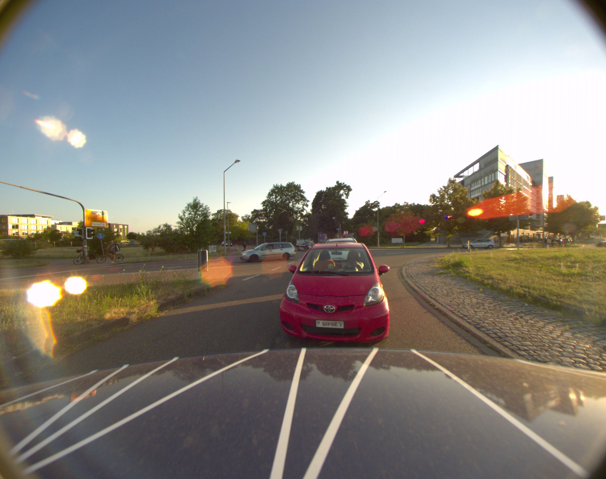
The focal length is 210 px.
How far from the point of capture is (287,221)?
68.7 metres

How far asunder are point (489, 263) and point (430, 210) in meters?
37.5

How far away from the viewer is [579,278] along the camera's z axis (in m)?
6.37

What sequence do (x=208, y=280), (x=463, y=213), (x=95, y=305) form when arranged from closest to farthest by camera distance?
(x=95, y=305) → (x=208, y=280) → (x=463, y=213)

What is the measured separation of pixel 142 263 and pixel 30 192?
26.3 ft

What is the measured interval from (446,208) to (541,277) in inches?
1533

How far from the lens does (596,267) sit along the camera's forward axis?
8.32 metres

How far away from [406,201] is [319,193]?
2146cm

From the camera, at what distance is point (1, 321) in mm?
4103

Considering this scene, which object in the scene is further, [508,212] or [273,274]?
[508,212]

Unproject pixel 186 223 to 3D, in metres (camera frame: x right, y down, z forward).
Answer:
(-15.54, -2.39, 28.03)

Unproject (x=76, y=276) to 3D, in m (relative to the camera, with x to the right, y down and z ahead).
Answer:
(-12.61, 1.90, 11.79)

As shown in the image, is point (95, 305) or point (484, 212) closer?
point (95, 305)

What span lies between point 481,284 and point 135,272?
1683 cm

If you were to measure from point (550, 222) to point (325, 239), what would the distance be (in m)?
54.5

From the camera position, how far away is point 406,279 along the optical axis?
814 centimetres

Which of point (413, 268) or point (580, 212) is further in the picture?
point (580, 212)

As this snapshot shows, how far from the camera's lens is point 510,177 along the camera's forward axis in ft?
232

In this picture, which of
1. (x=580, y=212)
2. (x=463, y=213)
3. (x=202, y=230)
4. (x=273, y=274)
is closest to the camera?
(x=273, y=274)

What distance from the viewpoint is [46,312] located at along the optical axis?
4.57 metres

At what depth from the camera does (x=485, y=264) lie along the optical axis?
10076mm

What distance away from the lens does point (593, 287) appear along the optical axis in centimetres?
557

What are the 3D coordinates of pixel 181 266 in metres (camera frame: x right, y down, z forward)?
(-8.70, 1.77, 15.10)
